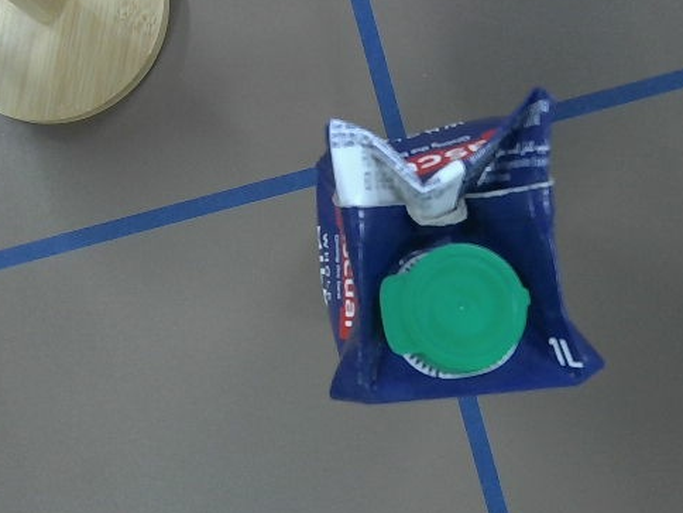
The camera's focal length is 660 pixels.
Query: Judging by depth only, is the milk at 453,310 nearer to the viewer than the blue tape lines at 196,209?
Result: yes
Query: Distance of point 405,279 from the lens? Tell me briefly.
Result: I'd say 15.2 centimetres.
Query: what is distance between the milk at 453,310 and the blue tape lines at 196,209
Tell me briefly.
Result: approx 23.2 centimetres
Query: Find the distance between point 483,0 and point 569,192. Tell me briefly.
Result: Around 11.3 centimetres.
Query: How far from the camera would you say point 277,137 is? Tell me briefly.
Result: 35.4 centimetres.
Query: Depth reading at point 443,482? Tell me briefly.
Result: Depth: 34.6 centimetres.
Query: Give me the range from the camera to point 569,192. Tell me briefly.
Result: Roughly 34.4 centimetres.
